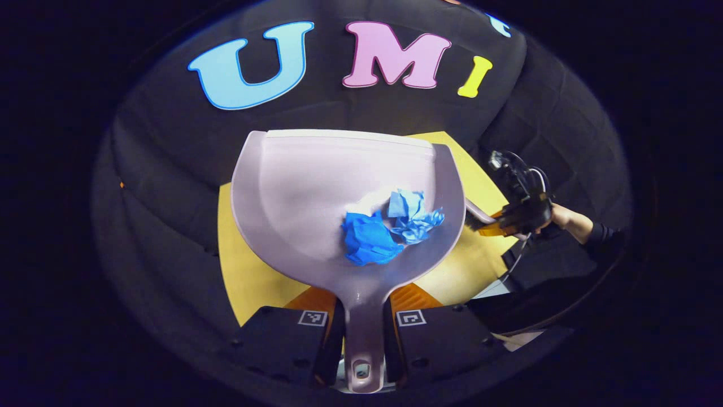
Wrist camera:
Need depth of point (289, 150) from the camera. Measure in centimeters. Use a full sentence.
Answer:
The depth of point (289, 150) is 14.2 centimeters.
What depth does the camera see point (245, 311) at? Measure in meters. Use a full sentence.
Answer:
Measured from the camera, point (245, 311) is 0.240 meters away.
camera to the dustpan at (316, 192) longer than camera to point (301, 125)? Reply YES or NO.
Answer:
NO
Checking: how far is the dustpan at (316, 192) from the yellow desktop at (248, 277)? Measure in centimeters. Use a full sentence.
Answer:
The vector from the dustpan at (316, 192) to the yellow desktop at (248, 277) has a length of 28.3 centimeters.
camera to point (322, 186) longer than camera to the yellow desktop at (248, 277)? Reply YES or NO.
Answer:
NO
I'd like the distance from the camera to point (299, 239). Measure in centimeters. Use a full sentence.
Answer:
In this image, the depth of point (299, 239) is roughly 13.3 centimeters.
